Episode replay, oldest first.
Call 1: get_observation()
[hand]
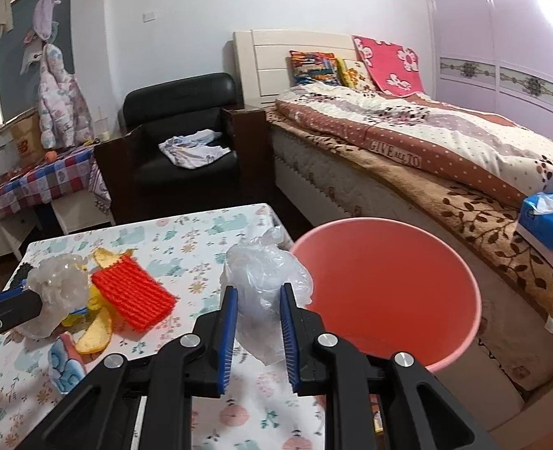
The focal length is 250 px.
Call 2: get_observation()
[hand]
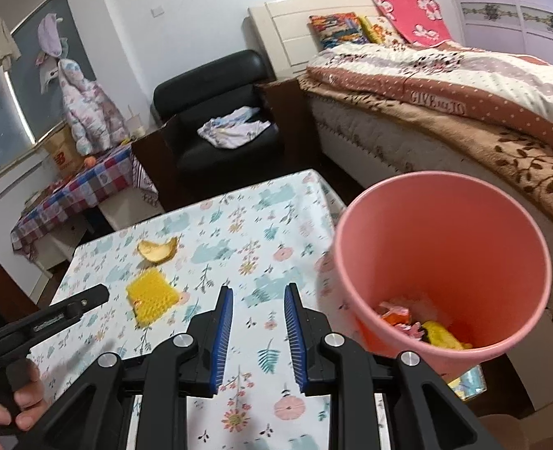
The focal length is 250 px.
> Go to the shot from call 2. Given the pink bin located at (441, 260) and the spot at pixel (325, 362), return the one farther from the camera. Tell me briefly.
The more distant is the pink bin located at (441, 260).
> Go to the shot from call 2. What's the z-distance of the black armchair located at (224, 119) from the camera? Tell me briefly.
Its depth is about 1369 mm.
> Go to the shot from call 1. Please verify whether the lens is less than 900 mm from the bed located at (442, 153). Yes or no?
yes
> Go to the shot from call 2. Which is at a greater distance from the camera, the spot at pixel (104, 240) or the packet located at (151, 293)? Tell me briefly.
The spot at pixel (104, 240), it's more distant.
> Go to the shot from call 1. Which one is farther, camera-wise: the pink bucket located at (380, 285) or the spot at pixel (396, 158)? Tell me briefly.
The farther one is the spot at pixel (396, 158).
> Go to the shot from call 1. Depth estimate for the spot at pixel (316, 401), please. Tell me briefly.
Somewhere near 167 mm.
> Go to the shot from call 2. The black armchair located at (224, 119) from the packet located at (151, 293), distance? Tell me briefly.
It comes to 1304 mm.
